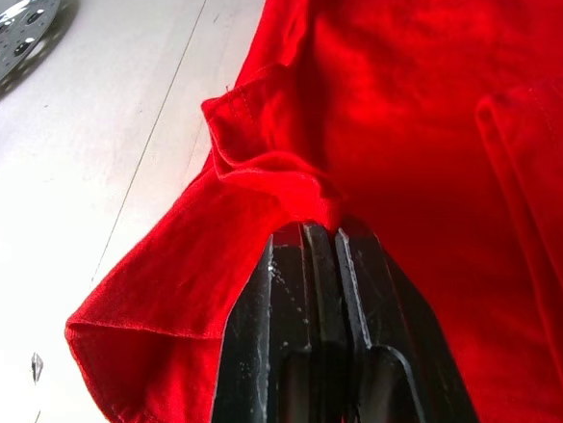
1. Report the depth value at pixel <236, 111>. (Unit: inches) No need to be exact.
6 in
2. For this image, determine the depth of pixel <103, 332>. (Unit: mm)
110 mm
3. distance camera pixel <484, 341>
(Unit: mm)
112 mm
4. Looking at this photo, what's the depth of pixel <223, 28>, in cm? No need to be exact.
25 cm
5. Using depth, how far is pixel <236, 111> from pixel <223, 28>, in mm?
118 mm
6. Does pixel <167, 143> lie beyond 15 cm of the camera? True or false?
true
